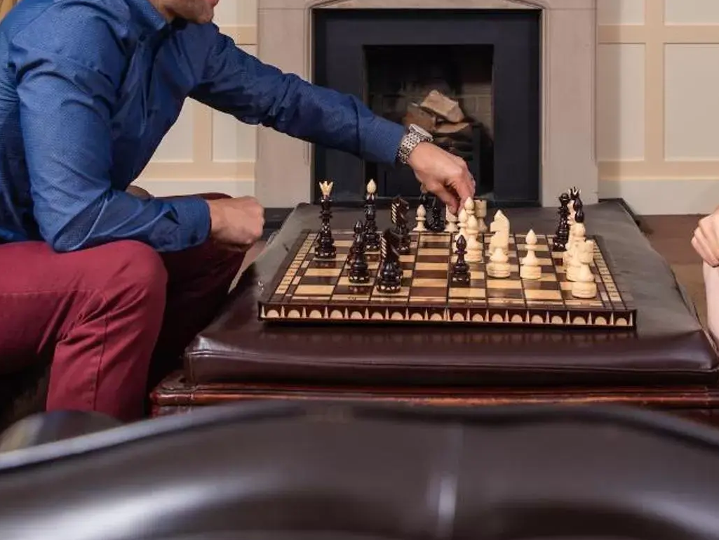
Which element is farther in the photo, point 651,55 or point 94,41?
point 651,55

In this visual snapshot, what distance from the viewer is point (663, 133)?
6.27 m

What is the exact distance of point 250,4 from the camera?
622 centimetres

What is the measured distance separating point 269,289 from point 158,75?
23.2 inches

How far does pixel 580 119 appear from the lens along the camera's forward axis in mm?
6019

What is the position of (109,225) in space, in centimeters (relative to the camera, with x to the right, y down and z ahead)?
(-40, -7, 237)

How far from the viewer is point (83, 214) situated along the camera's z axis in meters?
2.36

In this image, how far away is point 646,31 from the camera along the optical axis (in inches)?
243

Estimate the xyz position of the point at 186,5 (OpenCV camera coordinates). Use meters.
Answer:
(-0.32, -0.49, 2.67)

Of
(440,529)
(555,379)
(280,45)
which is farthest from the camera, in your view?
(280,45)

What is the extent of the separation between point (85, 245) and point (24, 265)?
3.9 inches

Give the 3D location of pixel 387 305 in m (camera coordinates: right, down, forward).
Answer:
(0.04, 0.05, 2.30)

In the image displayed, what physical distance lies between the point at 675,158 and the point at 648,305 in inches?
157

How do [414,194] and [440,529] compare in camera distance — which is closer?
[440,529]

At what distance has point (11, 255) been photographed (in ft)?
7.90

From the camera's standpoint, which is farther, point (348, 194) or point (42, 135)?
point (348, 194)

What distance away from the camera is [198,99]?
315 centimetres

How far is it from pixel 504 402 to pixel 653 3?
4363mm

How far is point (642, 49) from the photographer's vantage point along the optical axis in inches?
244

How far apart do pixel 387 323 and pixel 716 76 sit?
14.1 ft

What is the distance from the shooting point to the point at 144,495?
44 cm

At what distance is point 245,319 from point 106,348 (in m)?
0.22

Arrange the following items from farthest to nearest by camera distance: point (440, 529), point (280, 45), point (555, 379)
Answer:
point (280, 45) → point (555, 379) → point (440, 529)
